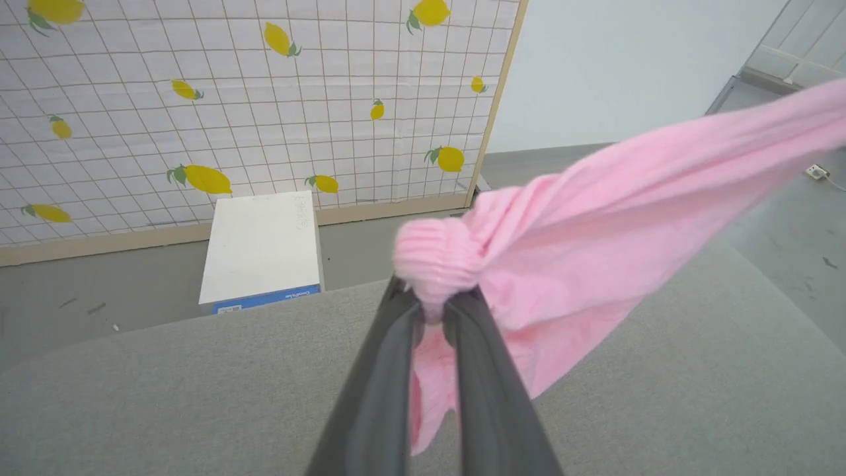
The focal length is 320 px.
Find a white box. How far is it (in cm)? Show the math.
Pixel: (261, 248)
Endpoints: (206, 257), (319, 245)
Size in the image = √((319 - 206)² + (257 - 245)²) = 114 px
Real size ≈ 23.1 cm
Depth = focal length × real size / size in the image = 320 × 23.1 / 114 = 64.8 cm
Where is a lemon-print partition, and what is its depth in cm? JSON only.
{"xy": [264, 100], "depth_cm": 63.6}
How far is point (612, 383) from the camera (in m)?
0.354
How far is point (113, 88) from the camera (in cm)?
54.3
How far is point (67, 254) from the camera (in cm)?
75.9
